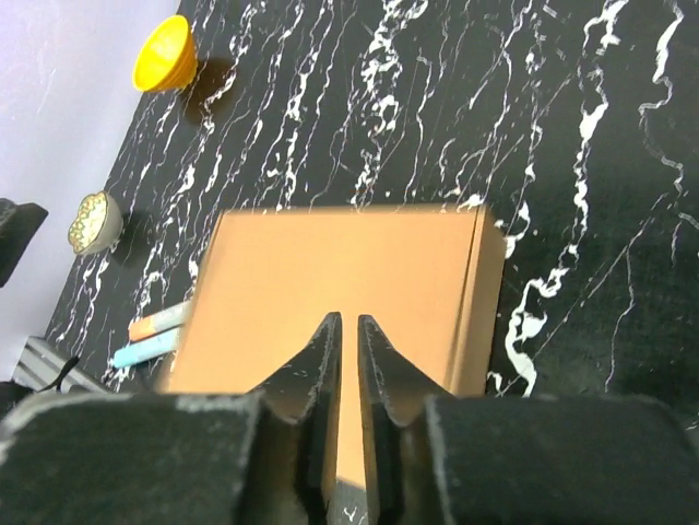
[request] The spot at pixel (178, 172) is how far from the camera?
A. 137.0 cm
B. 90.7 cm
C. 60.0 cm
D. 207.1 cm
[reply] C.
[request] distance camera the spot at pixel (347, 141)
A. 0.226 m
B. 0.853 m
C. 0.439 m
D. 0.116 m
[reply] C.
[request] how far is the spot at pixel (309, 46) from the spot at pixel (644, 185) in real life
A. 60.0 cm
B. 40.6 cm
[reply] B.
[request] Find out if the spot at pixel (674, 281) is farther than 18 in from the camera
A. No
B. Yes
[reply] A.
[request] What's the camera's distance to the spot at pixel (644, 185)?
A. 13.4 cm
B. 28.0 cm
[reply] B.
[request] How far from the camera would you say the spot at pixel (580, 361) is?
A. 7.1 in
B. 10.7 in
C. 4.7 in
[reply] B.
